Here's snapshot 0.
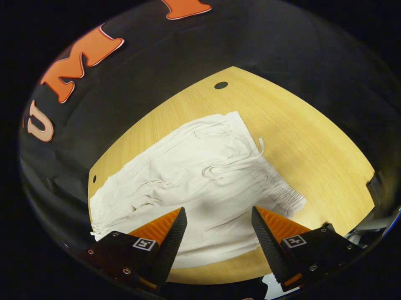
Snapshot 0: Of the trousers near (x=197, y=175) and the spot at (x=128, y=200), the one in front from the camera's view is the trousers near (x=197, y=175).
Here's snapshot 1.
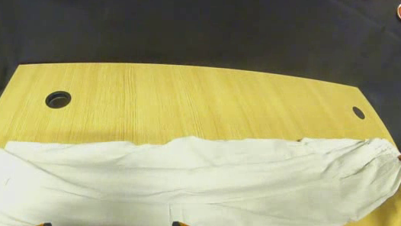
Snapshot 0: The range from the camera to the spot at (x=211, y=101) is 39.4 centimetres.
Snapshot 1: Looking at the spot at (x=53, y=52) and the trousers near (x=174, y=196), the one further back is the spot at (x=53, y=52).
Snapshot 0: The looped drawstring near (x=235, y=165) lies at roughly 24.9 centimetres from the camera.
